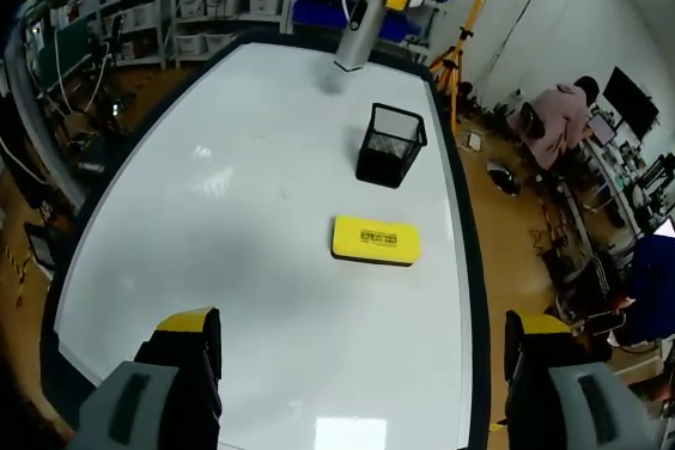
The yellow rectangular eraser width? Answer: Close to 51 mm.
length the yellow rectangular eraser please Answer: Approximately 107 mm.
